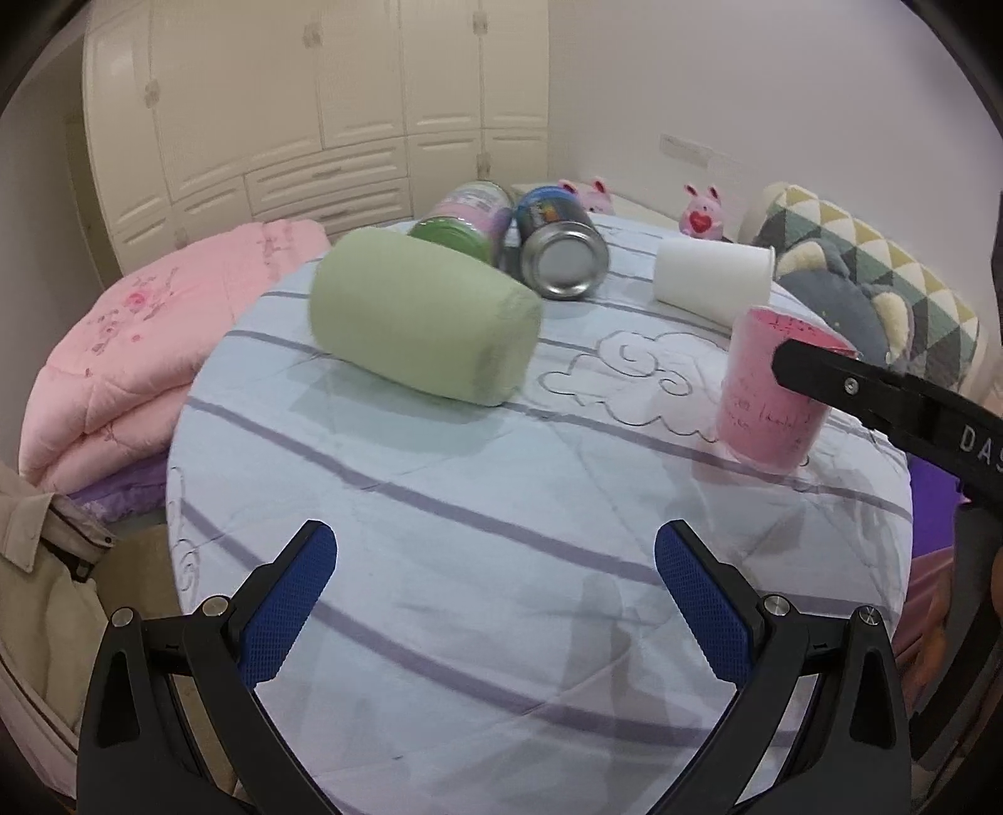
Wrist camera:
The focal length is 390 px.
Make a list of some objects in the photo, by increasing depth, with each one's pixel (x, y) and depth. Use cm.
- white paper cup: [717, 281], 22.1 cm
- pink and green can: [474, 220], 23.5 cm
- dark metal can: [564, 256], 24.8 cm
- pink rabbit toy: [595, 198], 61.4 cm
- pink rabbit toy: [703, 217], 73.1 cm

